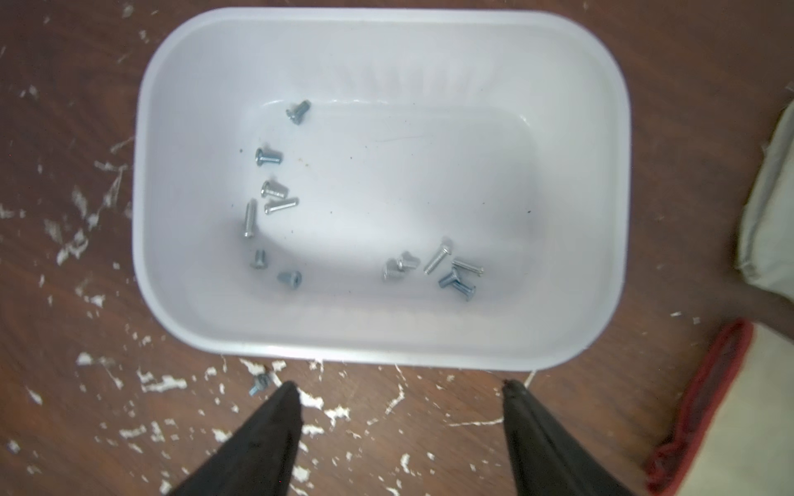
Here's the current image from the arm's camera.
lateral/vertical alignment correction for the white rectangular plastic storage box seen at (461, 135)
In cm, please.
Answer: right: 4.2 centimetres, up: 6.3 centimetres
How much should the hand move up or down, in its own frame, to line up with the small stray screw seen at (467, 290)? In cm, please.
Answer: down: 2.8 centimetres
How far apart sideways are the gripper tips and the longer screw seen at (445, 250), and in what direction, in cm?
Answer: right: 3.1 centimetres
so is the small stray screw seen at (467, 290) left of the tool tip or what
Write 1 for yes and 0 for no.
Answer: 0
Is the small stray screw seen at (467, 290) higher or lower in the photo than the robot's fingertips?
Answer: higher
